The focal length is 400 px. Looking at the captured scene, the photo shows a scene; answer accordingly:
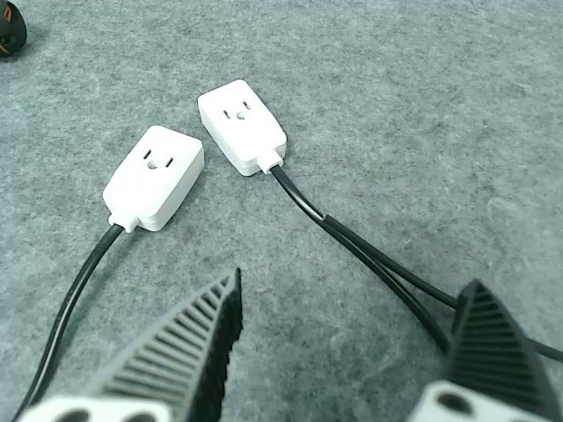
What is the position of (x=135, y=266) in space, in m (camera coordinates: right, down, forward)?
(-0.071, 0.027, 0.197)

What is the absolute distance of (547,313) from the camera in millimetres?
202

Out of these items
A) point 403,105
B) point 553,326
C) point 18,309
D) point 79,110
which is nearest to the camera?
point 18,309

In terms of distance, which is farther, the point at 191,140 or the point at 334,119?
the point at 334,119

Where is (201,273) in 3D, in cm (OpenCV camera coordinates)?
(-3.9, 3.1, 19.8)

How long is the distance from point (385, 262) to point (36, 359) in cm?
16.4

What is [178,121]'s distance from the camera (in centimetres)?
22.8

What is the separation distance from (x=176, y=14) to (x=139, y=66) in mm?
50

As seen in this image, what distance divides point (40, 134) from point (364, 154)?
18.3cm

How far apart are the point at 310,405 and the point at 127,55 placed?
22.0 cm

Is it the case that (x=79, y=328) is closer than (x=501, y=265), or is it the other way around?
(x=79, y=328)

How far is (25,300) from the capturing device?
177mm

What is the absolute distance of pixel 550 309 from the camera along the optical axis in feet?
0.665

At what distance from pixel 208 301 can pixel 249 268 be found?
98 mm

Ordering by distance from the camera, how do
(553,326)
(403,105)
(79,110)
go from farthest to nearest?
(403,105) > (79,110) > (553,326)

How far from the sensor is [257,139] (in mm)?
216

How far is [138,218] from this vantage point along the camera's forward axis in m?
0.190

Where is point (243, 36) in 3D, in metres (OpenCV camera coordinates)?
(-0.024, -0.117, 0.265)

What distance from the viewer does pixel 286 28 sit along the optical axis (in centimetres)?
27.7

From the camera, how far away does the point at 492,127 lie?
262 millimetres

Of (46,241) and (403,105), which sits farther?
(403,105)

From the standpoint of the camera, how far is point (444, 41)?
292 mm

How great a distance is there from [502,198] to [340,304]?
0.401ft
